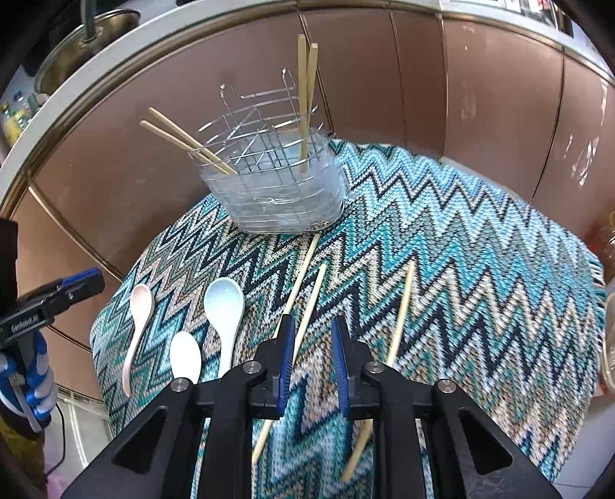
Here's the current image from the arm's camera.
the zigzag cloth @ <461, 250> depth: 20 cm.
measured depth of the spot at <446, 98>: 64 cm.
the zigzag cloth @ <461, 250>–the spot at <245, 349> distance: 23 cm.
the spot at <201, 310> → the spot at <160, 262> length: 14 cm.
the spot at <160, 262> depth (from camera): 31 cm.
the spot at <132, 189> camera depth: 30 cm.
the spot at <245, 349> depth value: 20 cm.
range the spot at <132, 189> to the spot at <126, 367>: 28 cm.
